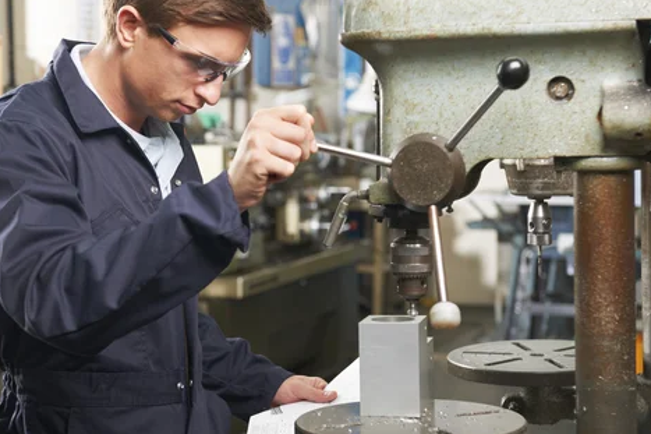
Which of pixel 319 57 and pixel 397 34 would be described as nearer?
pixel 397 34

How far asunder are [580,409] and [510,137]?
0.26 metres

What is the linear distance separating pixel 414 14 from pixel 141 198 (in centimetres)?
43

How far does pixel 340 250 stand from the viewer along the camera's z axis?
4743 millimetres

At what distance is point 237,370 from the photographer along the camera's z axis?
148 centimetres

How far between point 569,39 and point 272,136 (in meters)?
0.29

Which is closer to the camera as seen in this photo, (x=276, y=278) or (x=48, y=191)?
(x=48, y=191)

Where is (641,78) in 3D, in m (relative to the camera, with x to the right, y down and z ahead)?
(0.29, -0.13, 1.02)

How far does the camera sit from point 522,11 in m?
1.02

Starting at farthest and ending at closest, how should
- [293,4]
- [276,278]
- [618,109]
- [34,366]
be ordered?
[293,4] → [276,278] → [34,366] → [618,109]

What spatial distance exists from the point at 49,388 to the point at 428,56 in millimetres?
560

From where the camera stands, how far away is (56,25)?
4048 millimetres

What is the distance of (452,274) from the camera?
6.58 m

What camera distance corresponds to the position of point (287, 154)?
1.04 meters

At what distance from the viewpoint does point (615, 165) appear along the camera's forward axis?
3.36 ft

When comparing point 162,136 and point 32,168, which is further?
point 162,136

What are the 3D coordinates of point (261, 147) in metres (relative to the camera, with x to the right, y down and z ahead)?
(-0.06, -0.07, 1.03)

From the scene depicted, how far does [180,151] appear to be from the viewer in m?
1.45

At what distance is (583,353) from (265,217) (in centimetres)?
328

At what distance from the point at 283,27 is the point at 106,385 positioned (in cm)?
465

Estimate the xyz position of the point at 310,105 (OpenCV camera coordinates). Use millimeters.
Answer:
(-85, -617, 6076)

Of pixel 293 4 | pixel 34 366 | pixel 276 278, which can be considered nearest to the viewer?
pixel 34 366

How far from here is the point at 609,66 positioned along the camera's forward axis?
102cm
